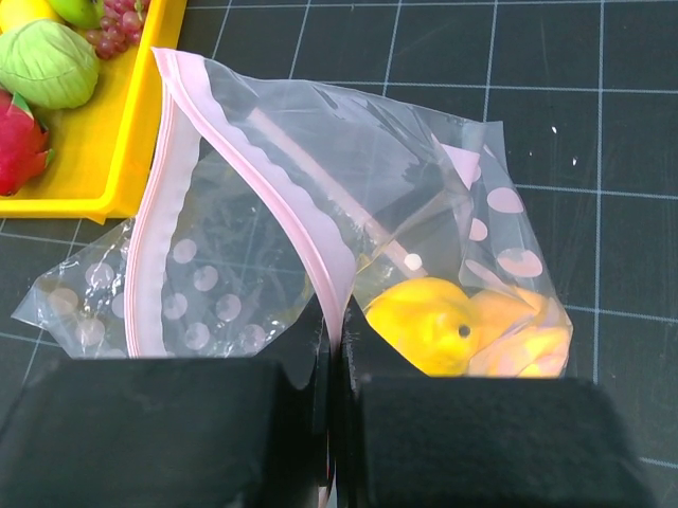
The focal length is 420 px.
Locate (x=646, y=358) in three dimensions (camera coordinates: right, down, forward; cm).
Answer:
(24.3, 8.3, 32.5)

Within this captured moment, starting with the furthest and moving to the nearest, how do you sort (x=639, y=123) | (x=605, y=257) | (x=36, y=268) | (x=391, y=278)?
(x=36, y=268) → (x=639, y=123) → (x=605, y=257) → (x=391, y=278)

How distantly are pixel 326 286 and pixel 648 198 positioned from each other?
0.38m

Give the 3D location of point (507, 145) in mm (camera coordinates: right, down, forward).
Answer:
(161, -104, 396)

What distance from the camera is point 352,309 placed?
0.13 metres

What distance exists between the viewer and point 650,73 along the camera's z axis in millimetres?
391

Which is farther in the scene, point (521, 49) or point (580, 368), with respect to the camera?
point (521, 49)

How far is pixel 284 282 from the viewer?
0.36m

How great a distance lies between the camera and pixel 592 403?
3.3 cm

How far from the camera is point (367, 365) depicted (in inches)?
3.29

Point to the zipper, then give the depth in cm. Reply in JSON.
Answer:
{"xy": [307, 238], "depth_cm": 10.5}

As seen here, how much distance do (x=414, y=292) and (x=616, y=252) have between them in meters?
0.19

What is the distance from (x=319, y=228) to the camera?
111 mm

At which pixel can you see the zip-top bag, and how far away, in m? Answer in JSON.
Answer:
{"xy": [424, 201], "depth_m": 0.357}

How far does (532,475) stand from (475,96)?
1.450ft

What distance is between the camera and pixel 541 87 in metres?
0.41

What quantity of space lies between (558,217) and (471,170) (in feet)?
0.29

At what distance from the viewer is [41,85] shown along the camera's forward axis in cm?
44.3

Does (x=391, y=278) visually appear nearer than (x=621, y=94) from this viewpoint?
Yes
